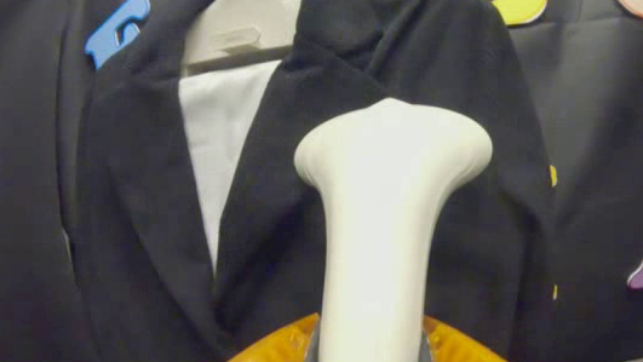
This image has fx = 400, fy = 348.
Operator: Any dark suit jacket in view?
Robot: yes
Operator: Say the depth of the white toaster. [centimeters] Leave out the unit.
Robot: not in this picture
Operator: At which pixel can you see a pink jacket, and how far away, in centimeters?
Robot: can't see any pink jacket
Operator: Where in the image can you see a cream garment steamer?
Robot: 374,289
